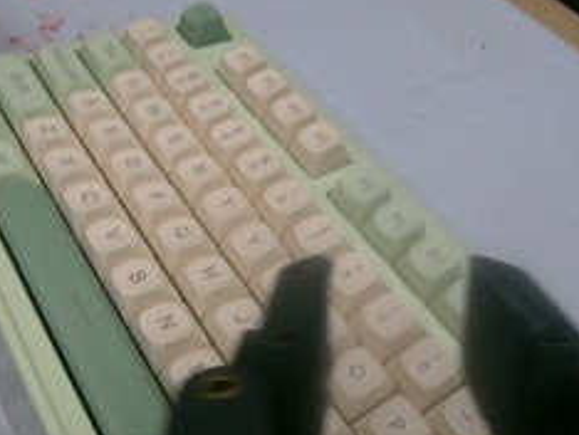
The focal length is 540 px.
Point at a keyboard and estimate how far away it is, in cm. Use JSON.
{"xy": [147, 169], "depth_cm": 18.9}
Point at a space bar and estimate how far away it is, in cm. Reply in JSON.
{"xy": [115, 379], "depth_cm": 14.3}
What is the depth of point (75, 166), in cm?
18.3
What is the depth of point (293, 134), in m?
0.21
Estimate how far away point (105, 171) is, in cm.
19.0
